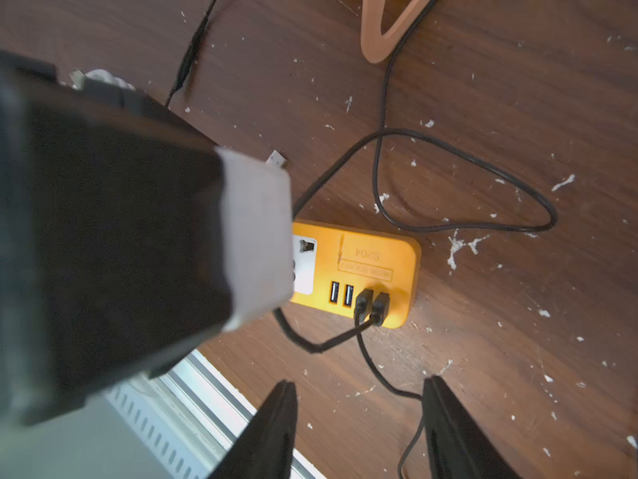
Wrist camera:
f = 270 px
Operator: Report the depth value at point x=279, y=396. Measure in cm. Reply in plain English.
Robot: From the viewpoint of this photo, point x=279, y=396 is 8.3 cm away.
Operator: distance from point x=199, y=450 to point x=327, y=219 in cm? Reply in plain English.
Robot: The distance from point x=199, y=450 to point x=327, y=219 is 24.7 cm.
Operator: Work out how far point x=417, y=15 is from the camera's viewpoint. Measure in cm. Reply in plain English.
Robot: The camera depth at point x=417, y=15 is 16.1 cm.
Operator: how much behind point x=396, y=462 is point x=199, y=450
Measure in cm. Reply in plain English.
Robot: Seen from the camera, point x=199, y=450 lies further off than point x=396, y=462 by about 8.3 cm.
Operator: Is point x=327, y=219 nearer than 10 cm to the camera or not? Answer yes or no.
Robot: no
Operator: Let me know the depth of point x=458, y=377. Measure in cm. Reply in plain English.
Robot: The distance between the camera and point x=458, y=377 comes out to 16.5 cm.
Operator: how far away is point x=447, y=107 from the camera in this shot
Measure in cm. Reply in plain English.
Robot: Seen from the camera, point x=447, y=107 lies at a depth of 15.9 cm.
